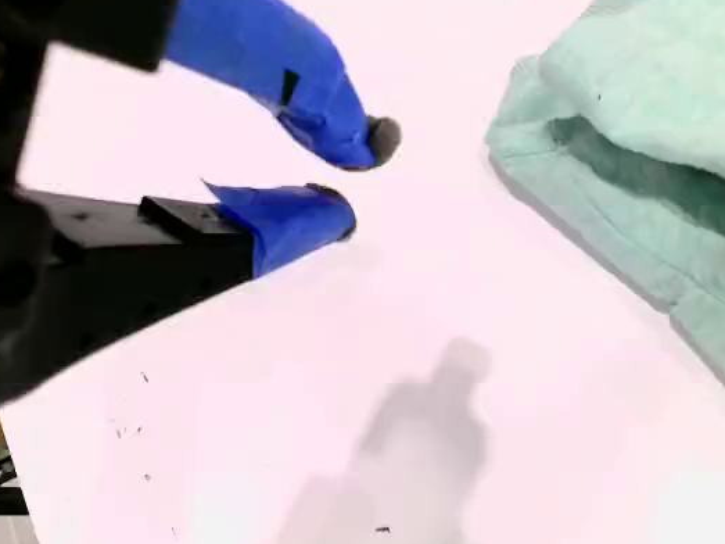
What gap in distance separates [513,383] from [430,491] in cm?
4.0

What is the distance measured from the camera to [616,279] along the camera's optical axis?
5.23 inches

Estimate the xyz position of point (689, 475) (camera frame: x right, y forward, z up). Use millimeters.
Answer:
(71, 116, -44)

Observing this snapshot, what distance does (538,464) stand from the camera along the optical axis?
13.7 centimetres

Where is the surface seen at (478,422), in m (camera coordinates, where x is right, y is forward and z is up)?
(0.032, 0.148, -0.041)

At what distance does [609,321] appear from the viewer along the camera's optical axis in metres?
0.132

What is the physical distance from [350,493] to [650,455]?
89 millimetres

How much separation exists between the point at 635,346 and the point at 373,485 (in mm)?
86

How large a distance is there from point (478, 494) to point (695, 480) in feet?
0.172

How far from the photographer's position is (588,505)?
0.420 feet

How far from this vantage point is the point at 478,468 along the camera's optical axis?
146 mm

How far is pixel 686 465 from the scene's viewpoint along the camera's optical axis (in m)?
0.117

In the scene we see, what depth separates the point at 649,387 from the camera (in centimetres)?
12.4

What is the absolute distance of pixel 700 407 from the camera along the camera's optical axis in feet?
0.383

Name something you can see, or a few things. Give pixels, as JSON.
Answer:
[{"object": "t-shirt", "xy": [700, 153]}]
